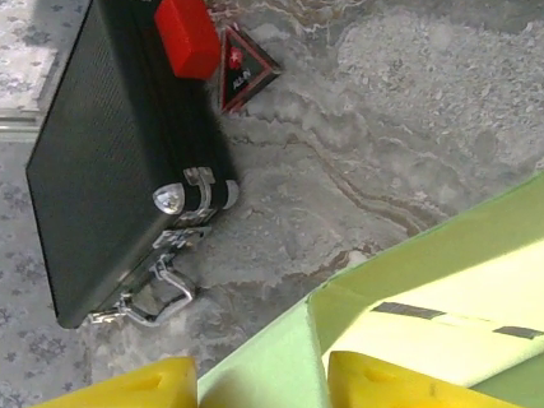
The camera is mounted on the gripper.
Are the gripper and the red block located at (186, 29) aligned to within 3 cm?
No
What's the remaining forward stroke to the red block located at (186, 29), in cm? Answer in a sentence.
The forward distance from the fingertips along the gripper's axis to the red block located at (186, 29) is 30.5 cm.
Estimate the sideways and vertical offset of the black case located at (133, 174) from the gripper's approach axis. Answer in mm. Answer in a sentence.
The gripper should go 87 mm to the left and 66 mm down.
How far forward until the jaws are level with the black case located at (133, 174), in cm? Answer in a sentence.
The axial distance from the jaws to the black case located at (133, 174) is 25.1 cm.
